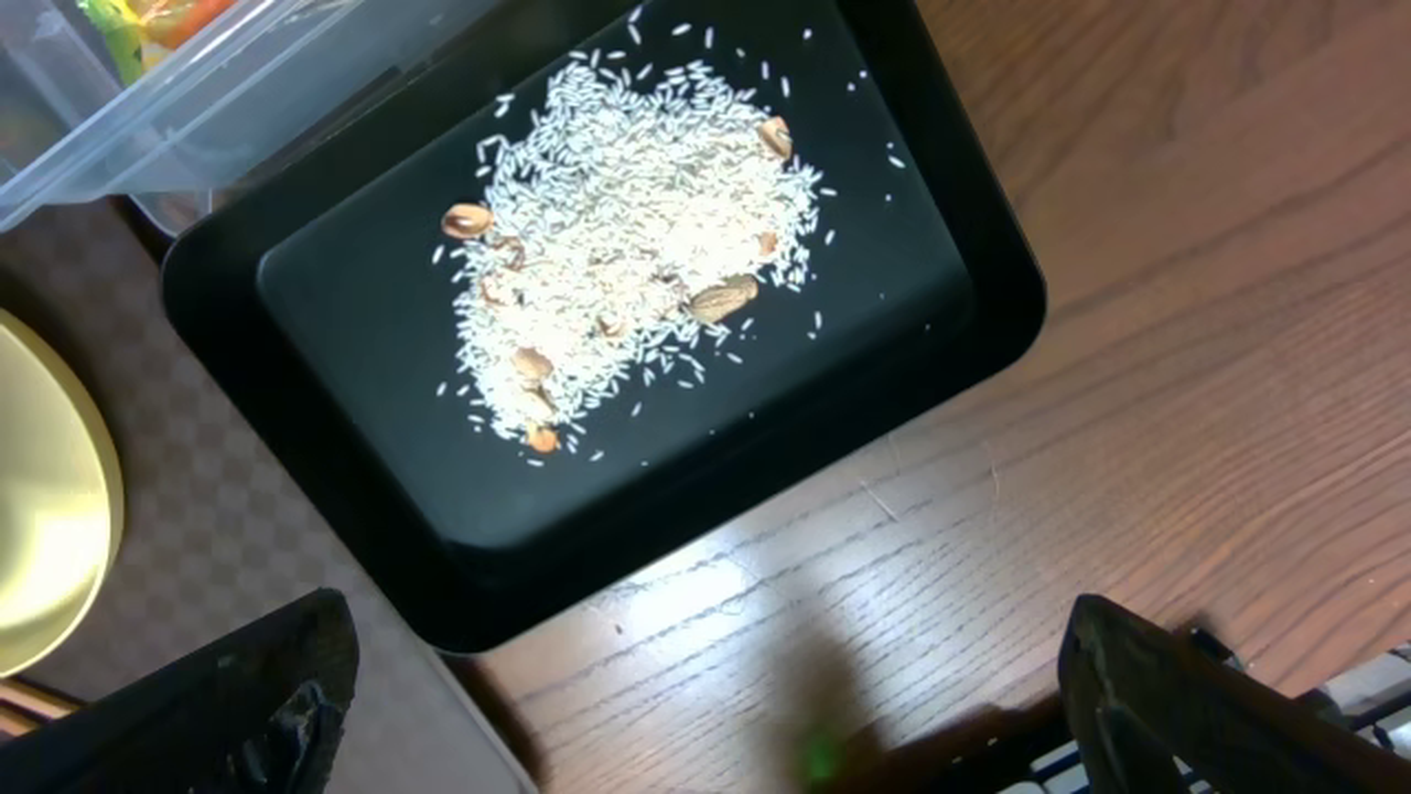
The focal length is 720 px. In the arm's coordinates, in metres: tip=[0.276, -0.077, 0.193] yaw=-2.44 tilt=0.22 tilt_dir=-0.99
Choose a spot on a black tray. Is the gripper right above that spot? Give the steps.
Black tray: pixel (305, 287)
Where the gripper would land: (688, 373)
Offset right in the image ≈ -0.153 m
Offset up in the image ≈ 0.036 m
Image right, in the arm's axes = (cos(yaw), sin(yaw)) = (cos(-2.44), sin(-2.44)) = (-0.764, -0.645)
Image up, in the arm's axes = (-sin(yaw), cos(yaw)) = (0.645, -0.764)
Move = offset right × image right + offset up × image up = -0.153 × (-0.764, -0.645) + 0.036 × (0.645, -0.764) = (0.140, 0.071) m
Goal = tip + move = (0.276, -0.077) + (0.140, 0.071) = (0.416, -0.006) m
Length of the move = √(0.140² + 0.071²) = 0.157 m
Lined up (within 0.02 m)? 0.157 ≥ 0.02, so no
